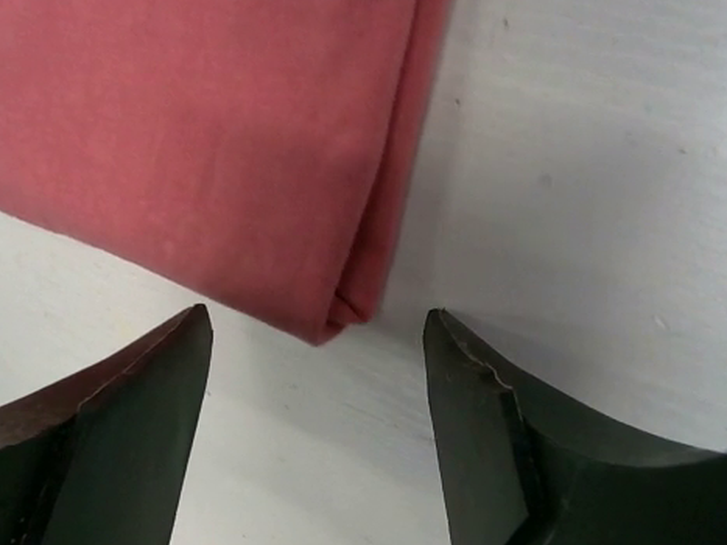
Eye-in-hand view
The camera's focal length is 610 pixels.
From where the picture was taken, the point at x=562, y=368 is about 5.6 in away.
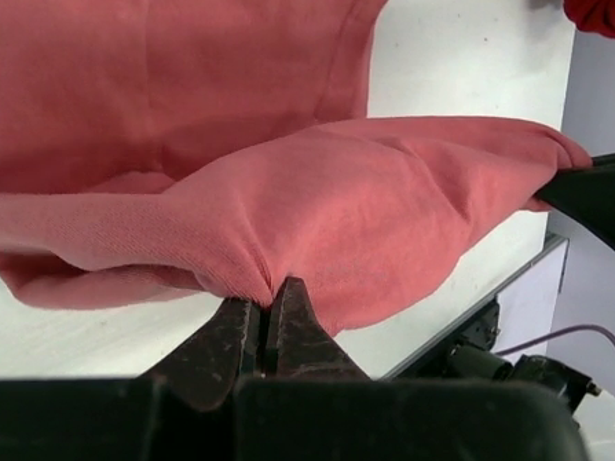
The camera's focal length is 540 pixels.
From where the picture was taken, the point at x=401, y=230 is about 7.6 in away.
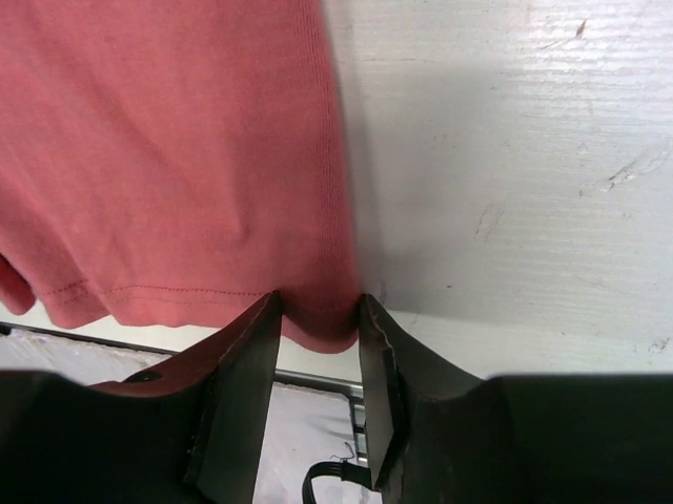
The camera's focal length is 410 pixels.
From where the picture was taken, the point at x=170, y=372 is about 3.0 in away.
